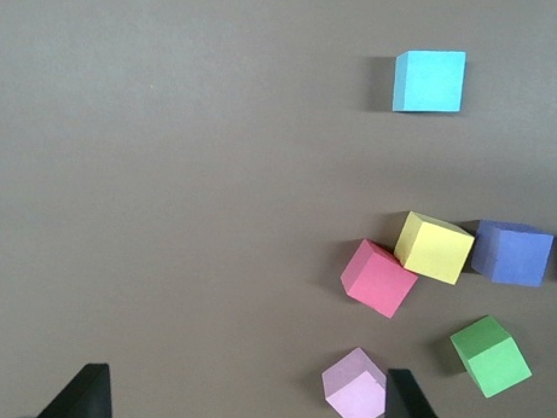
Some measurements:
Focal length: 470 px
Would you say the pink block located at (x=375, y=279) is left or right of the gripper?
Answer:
Right, as far as I can tell.
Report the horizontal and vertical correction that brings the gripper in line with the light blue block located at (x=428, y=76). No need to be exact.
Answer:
Slide 166 mm to the right and 178 mm up.
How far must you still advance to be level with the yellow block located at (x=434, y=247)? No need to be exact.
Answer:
365 mm.
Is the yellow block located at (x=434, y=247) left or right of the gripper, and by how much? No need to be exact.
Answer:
Maybe 186 mm to the right.
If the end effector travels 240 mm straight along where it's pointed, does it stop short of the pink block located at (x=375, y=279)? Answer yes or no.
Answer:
Yes.
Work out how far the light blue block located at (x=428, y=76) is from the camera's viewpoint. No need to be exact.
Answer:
It's roughly 487 mm from the lens.
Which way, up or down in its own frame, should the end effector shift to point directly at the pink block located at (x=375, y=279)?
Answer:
In the gripper frame, the vertical direction toward the pink block located at (x=375, y=279) is down.
